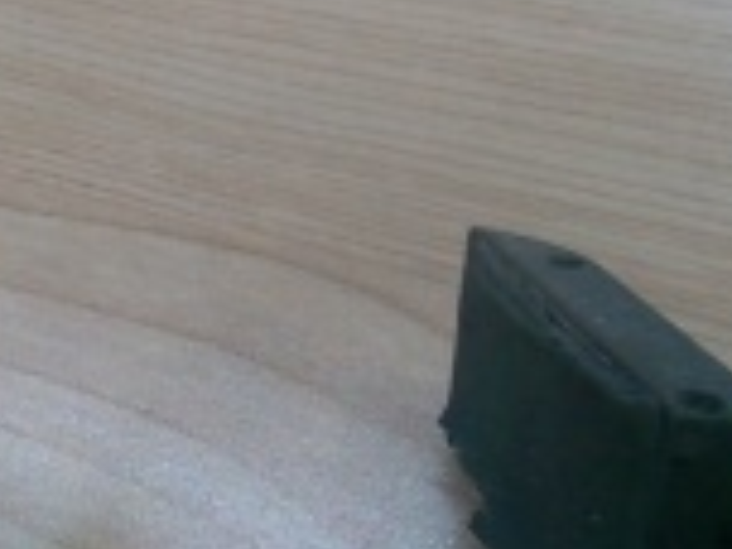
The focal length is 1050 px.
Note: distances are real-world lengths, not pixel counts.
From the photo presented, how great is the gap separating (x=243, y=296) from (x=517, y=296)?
0.161 feet

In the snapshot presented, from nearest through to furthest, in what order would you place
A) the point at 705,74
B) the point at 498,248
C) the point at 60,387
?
the point at 498,248
the point at 60,387
the point at 705,74

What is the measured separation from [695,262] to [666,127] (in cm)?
2.0

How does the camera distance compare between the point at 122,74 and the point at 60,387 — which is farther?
the point at 122,74

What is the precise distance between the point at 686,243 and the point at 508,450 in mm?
51

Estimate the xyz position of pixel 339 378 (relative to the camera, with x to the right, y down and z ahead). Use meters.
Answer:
(-0.004, 0.012, 0.124)

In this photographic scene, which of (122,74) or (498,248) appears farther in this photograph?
(122,74)

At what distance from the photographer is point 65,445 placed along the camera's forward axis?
12.0cm

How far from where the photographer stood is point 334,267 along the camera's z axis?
13.2 cm

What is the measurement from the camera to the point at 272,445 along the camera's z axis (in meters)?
0.119

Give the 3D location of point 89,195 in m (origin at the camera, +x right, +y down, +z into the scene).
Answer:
(-0.038, -0.011, 0.140)

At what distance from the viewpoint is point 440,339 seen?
0.126 meters

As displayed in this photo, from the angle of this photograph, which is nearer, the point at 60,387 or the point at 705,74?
the point at 60,387

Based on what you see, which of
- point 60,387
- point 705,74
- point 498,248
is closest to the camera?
point 498,248

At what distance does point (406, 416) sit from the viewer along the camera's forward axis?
0.121 metres

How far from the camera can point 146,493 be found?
11.6 centimetres

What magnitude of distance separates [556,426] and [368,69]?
7.9 cm

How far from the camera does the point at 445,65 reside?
15.0 cm

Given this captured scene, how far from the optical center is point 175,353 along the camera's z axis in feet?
0.414

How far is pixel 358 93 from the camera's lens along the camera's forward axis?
0.148 metres

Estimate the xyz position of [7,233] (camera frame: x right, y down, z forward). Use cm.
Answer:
(-4.9, -0.6, 13.8)

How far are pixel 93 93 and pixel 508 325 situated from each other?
86mm
